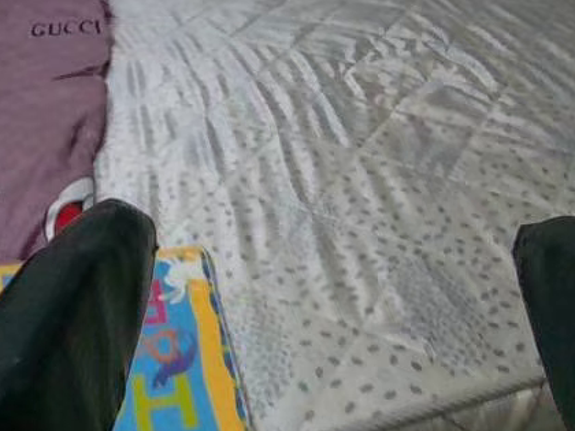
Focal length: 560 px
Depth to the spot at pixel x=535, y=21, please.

0.797 m.

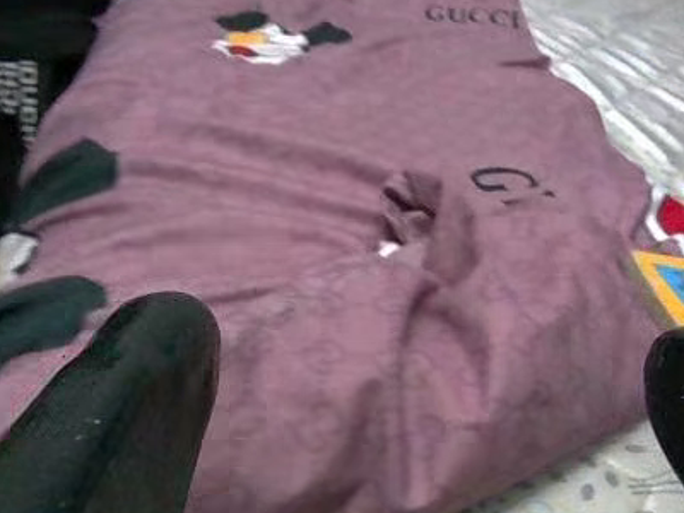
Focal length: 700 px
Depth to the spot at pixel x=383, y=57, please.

0.647 m.

